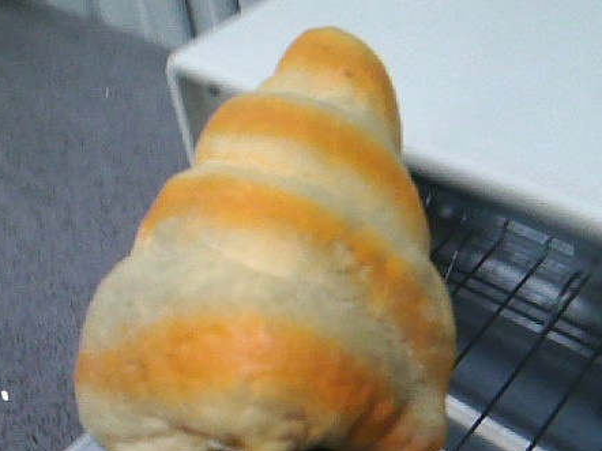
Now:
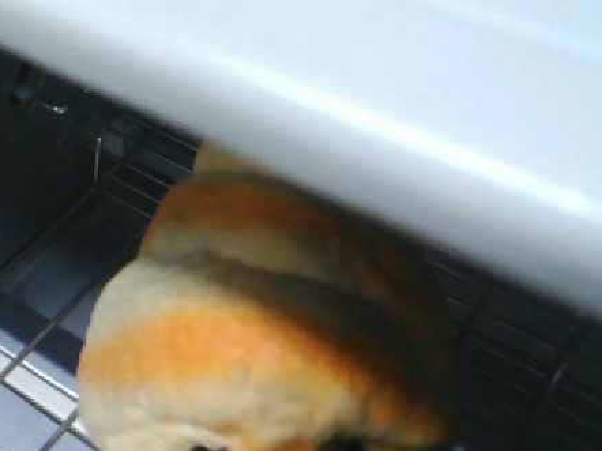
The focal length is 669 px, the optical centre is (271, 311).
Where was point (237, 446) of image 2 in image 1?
moved
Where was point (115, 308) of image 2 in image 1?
moved
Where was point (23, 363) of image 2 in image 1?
hidden
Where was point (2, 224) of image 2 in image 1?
hidden
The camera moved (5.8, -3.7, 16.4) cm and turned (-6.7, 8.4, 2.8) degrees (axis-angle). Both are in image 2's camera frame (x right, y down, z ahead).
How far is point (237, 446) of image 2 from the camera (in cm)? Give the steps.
Same point in image 1: it moved, so can't triangulate
Depth by eye ~ 10.2 cm
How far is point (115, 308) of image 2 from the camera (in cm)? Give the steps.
Same point in image 1: it moved, so can't triangulate
Depth by eye ~ 11.8 cm
